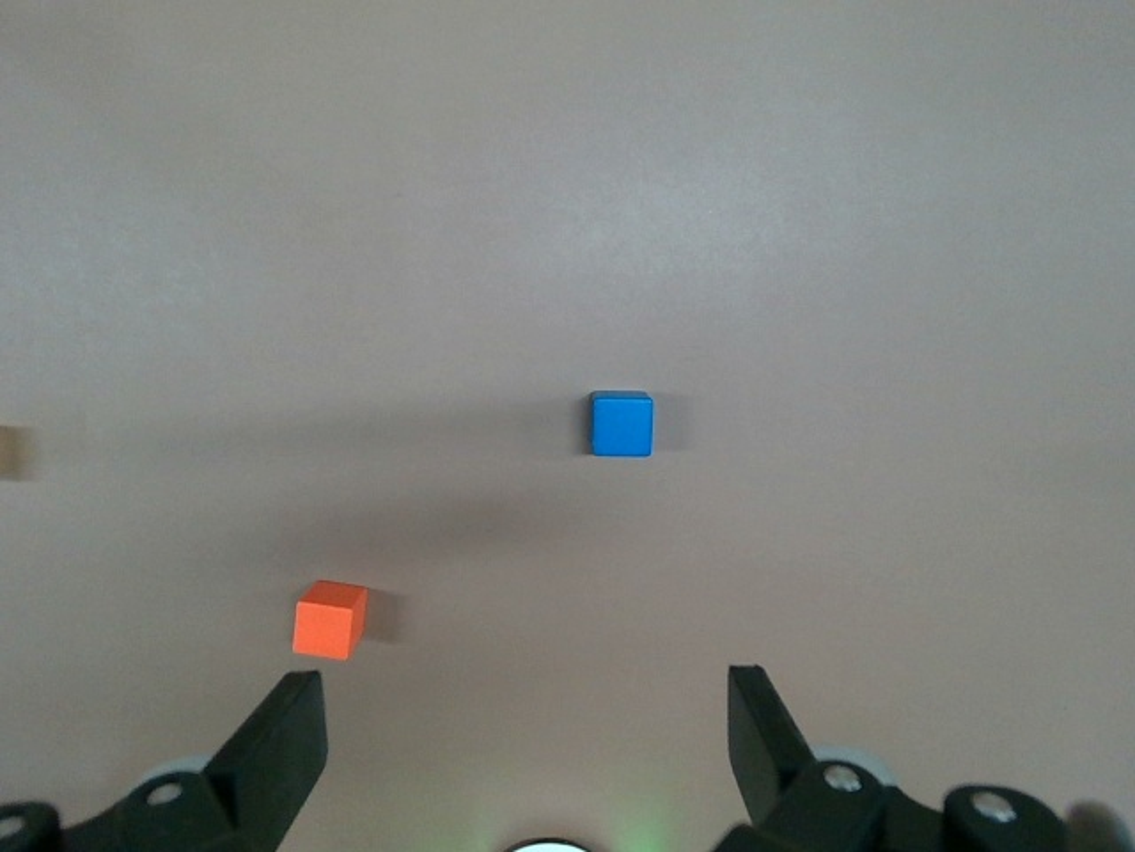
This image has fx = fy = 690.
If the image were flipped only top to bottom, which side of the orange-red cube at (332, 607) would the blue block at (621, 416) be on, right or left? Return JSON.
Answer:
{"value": "right"}
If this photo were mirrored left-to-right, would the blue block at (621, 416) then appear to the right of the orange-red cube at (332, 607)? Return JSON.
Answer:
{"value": "no"}
